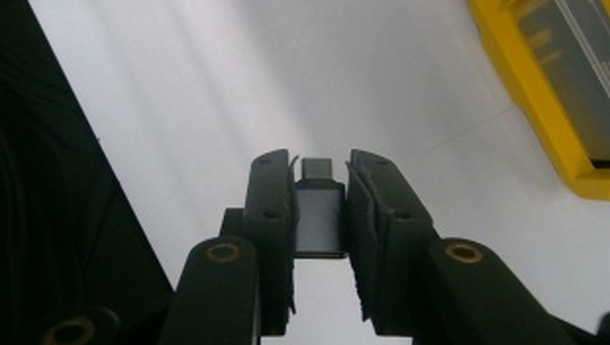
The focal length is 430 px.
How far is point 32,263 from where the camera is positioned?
35.8 centimetres

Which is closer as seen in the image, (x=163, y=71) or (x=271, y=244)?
(x=271, y=244)

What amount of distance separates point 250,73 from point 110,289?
0.809 feet

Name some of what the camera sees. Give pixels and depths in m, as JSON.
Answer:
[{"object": "small grey metal adapter", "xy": [320, 218], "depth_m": 0.113}, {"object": "white desk", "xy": [263, 59], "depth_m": 0.319}, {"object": "yellow drawer organizer", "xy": [548, 138], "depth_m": 0.288}]

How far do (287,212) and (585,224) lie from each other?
305 millimetres

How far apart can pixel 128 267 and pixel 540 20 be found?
15.03 inches

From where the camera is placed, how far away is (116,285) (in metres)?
0.396

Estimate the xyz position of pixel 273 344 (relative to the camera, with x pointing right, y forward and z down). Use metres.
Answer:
(-0.024, 0.320, 0.130)

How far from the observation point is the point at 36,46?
0.389 m

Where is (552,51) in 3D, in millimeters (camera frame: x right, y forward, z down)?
(149, 263, -73)

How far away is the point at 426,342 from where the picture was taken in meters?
0.074

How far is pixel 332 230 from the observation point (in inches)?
4.36

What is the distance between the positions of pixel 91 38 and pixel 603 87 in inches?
13.33

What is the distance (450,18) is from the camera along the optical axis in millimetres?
313

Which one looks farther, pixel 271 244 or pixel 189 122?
pixel 189 122

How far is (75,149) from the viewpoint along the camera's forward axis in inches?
15.56

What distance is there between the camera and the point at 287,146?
0.318 metres

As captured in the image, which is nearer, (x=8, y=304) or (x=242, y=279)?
(x=242, y=279)
